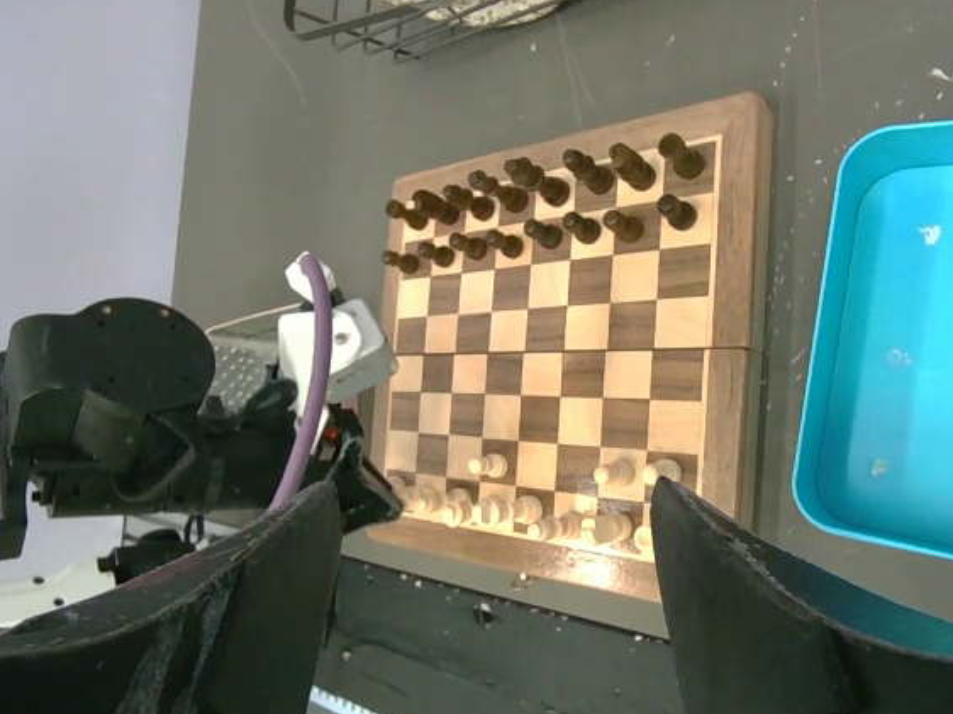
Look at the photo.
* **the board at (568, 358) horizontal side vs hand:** right
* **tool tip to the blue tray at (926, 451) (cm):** 26.6
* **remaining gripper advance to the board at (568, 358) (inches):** 8.3
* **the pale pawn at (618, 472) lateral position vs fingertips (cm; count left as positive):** -6.4
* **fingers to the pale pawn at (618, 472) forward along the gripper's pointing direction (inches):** 5.4
